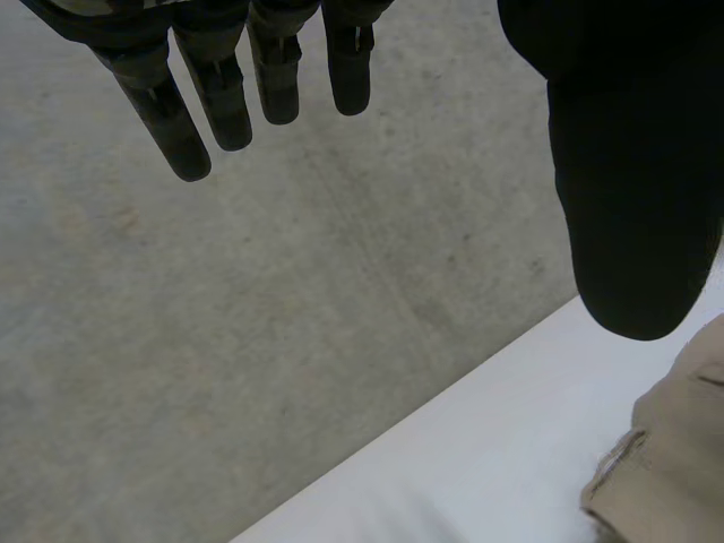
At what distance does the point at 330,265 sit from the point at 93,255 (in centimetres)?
29.1

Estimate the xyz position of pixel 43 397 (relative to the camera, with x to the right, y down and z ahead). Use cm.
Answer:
(-37.6, 14.4, 51.8)

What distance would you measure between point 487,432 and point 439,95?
46.4cm

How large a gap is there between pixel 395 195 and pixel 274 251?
186 millimetres

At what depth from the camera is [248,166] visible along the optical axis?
1.902ft

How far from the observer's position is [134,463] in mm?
538

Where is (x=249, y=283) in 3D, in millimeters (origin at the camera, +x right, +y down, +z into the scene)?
(-147, 11, 576)

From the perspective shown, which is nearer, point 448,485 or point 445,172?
point 448,485

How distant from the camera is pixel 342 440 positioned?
59.7 cm

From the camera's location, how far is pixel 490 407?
0.528m

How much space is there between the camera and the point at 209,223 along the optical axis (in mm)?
566

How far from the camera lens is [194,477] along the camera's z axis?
554mm

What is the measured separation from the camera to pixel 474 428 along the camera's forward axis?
0.507 metres

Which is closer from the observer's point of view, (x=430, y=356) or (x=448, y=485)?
(x=448, y=485)

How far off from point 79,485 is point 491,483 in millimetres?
475

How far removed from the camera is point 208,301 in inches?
22.17

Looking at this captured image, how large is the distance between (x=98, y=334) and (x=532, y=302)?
0.591 meters

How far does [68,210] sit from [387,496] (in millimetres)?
496

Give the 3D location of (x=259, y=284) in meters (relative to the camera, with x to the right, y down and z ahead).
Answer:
(-0.135, 0.012, 0.578)

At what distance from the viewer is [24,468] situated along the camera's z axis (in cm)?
51.2
